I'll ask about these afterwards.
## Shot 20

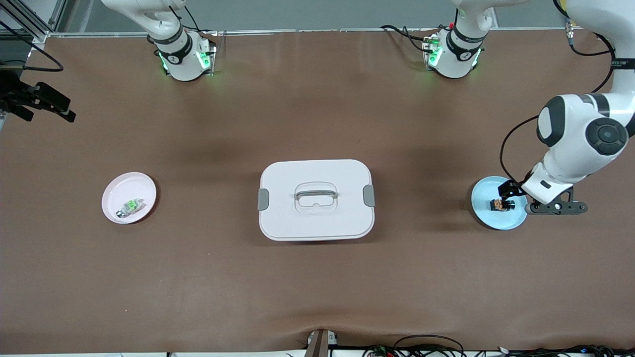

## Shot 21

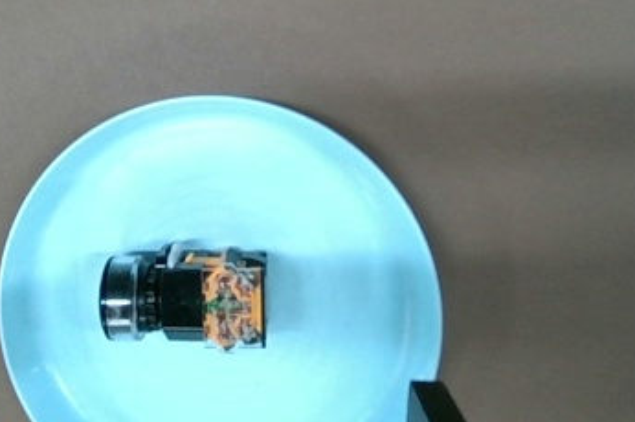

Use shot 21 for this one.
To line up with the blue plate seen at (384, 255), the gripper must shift right.
